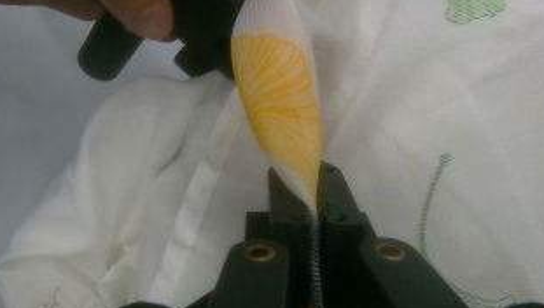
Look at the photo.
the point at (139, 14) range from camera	15 centimeters
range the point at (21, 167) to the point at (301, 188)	19 centimeters
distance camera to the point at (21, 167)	21 centimeters
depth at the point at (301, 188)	9 centimeters
